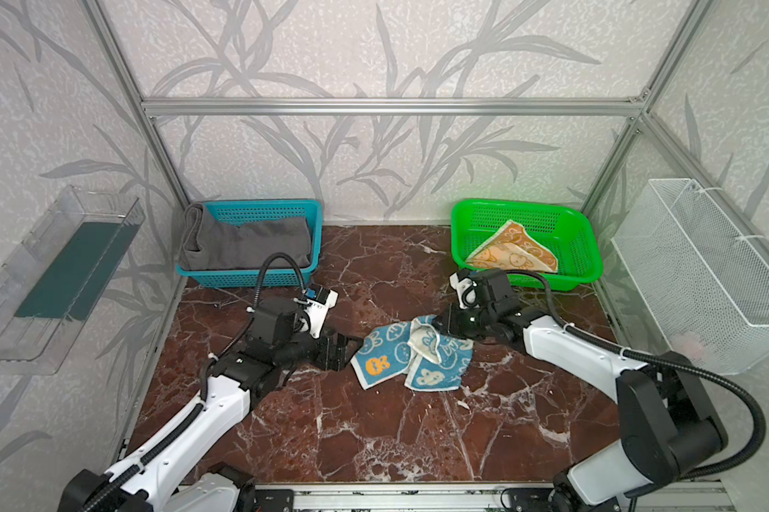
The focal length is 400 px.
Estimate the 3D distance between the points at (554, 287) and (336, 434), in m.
0.691
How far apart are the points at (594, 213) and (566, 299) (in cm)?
32.0
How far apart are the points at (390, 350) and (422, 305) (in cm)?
16.8
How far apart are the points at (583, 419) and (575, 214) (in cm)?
56.5
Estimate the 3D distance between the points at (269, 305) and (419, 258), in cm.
60.6
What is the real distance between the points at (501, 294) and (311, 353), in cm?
35.3
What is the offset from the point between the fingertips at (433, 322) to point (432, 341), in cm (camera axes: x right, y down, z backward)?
-0.8, 3.6, 3.6
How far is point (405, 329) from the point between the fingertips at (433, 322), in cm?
8.4
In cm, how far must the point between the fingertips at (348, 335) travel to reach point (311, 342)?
11.4
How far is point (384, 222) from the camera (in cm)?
128.1
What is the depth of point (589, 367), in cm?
54.1
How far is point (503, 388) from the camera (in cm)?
91.6
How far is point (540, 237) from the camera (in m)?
1.193
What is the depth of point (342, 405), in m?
0.885
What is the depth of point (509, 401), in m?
0.892
